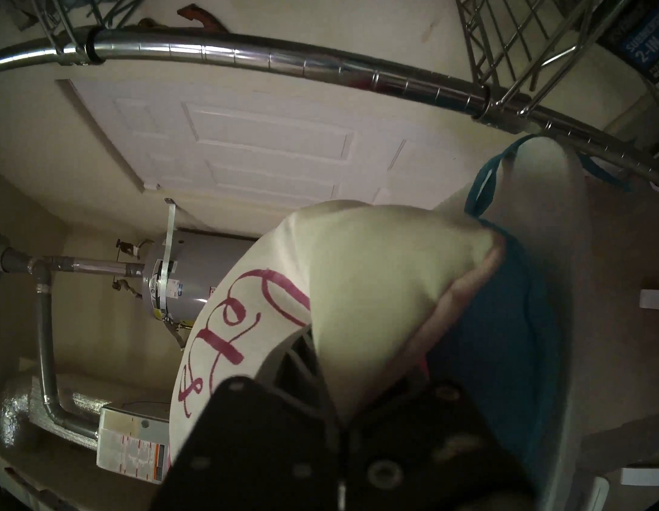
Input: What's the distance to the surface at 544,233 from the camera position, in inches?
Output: approximately 8.2 inches
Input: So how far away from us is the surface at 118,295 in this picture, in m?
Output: approximately 2.228 meters
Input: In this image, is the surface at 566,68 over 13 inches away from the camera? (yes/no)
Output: no
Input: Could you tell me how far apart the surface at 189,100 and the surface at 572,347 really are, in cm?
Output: approximately 116.7 centimeters
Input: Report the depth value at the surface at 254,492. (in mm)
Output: approximately 49 millimeters
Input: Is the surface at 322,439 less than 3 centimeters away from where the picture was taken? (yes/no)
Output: no
